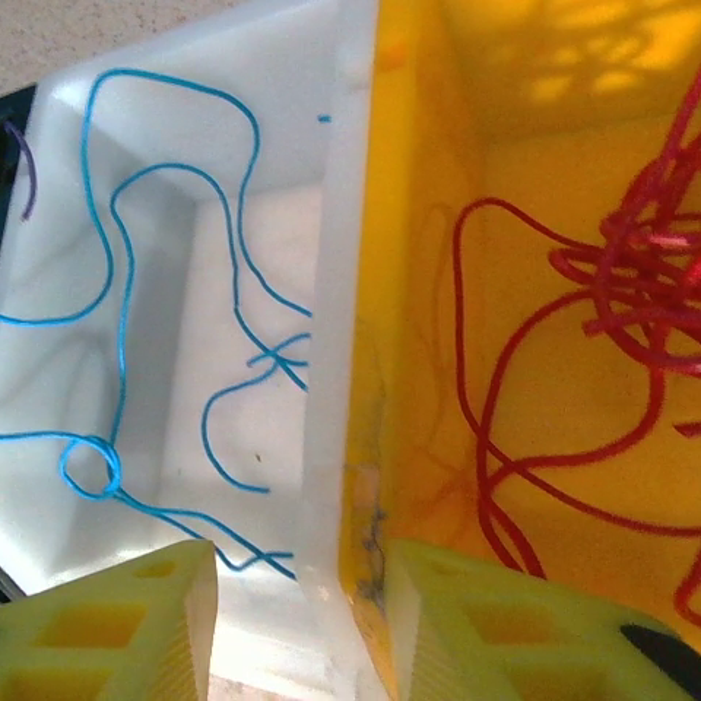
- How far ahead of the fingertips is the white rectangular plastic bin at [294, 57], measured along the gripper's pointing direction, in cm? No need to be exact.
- 10cm
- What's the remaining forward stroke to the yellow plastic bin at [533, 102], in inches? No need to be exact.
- 4in
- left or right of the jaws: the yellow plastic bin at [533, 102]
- Right
